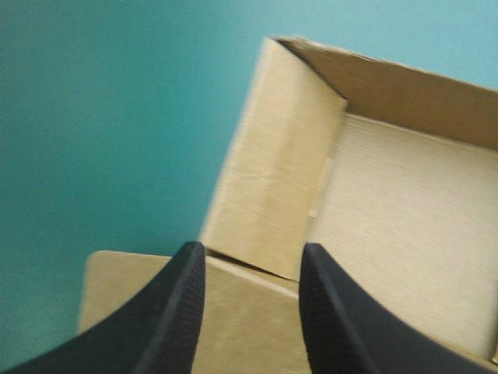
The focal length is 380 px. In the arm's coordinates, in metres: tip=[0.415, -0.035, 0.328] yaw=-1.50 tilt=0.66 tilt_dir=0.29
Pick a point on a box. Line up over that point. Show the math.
Box: pixel (362, 156)
Where the gripper would land: (291, 276)
Gap right in the image ≈ 0.068 m
Gap up in the image ≈ 0.111 m
Image right, in the arm's axes = (cos(yaw), sin(yaw)) = (cos(-1.50), sin(-1.50)) = (0.071, -0.997)
Image up, in the arm's axes = (-sin(yaw), cos(yaw)) = (0.997, 0.071)
Move = gap right × image right + gap up × image up = 0.068 × (0.071, -0.997) + 0.111 × (0.997, 0.071) = (0.115, -0.060) m
New position = tip + move = (0.415, -0.035) + (0.115, -0.060) = (0.530, -0.095) m
Distance to move = √(0.115² + (-0.060)²) = 0.130 m
Lined up already (within 0.02 m)? 0.130 ≥ 0.02, so no
